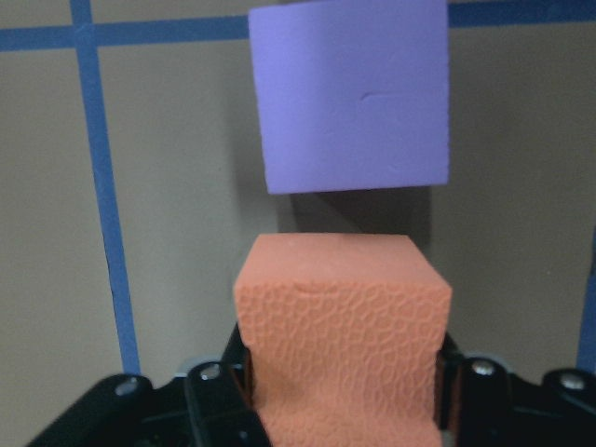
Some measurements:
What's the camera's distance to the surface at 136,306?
about 23.0 centimeters
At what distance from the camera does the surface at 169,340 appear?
about 23.4 centimeters
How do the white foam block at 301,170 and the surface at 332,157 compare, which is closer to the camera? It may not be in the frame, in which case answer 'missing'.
missing
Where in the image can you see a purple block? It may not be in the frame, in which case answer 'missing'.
353,94
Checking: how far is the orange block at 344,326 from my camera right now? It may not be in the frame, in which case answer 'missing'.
about 12.4 centimeters
